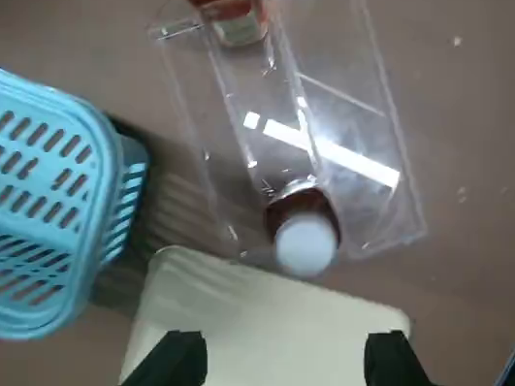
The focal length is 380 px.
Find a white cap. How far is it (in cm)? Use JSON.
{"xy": [305, 240], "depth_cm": 24.2}
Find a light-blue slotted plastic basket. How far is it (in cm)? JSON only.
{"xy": [71, 175], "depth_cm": 49.7}
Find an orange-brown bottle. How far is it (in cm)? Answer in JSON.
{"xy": [233, 9], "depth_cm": 31.0}
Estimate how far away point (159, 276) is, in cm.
52.5
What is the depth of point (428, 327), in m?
0.553
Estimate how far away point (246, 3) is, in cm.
30.6
